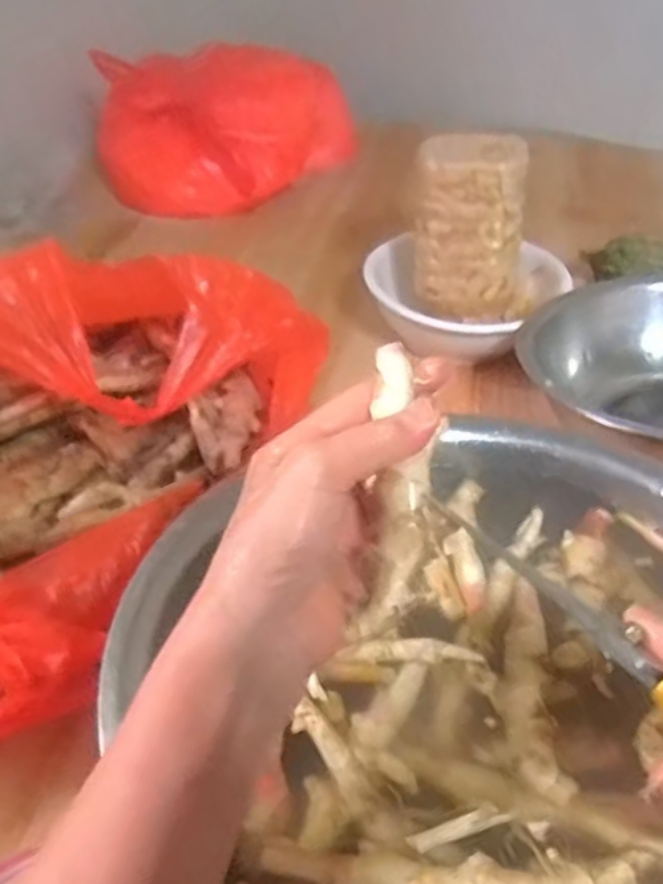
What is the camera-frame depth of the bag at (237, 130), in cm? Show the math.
Opposite edges: (95, 139), (355, 125)
Real size across the line of sight ≈ 32.4 cm
Size in the image = √((355 - 95)² + (139 - 125)²) = 260 px
Focal length ≈ 810 px
Distance from the camera = focal length × real size / size in the image = 810 × 32.4 / 260 = 100.9 cm
